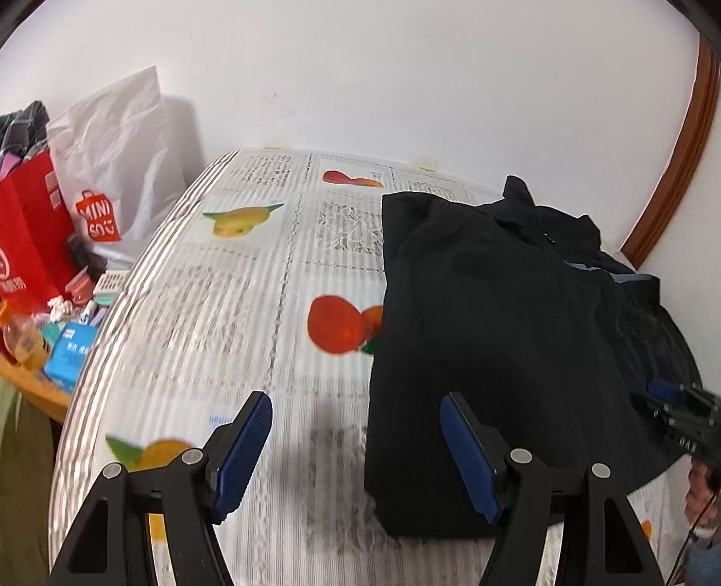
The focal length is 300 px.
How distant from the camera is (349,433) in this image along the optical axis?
0.542 ft

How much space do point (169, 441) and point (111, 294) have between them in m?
0.370

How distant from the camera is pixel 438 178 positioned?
1.464 feet

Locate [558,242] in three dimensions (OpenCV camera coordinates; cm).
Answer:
(29.1, -8.1, 37.0)

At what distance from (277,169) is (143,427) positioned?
0.337 meters

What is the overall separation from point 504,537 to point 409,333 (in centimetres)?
15.7

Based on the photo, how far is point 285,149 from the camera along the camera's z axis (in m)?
0.410

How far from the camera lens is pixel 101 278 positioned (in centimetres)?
36.7

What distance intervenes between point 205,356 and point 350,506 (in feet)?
0.426

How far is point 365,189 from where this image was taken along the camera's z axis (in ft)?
1.228

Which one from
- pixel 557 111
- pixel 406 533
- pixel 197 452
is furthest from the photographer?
pixel 557 111

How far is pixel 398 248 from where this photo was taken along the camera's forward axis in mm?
261

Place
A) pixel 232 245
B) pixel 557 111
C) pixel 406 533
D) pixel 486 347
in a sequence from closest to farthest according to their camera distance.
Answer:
pixel 406 533, pixel 486 347, pixel 232 245, pixel 557 111

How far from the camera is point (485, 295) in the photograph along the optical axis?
0.767 feet

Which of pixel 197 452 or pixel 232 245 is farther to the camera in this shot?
pixel 232 245

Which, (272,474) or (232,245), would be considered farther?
(232,245)

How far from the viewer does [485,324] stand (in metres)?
0.211

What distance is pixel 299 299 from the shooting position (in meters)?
0.230

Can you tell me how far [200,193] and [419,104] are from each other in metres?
0.325

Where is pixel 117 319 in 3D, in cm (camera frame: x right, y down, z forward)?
(-19.1, 1.7, 17.8)

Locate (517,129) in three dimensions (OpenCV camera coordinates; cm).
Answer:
(25.1, -26.9, 38.4)

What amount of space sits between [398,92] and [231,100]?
248 mm

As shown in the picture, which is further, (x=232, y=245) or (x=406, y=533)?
(x=232, y=245)
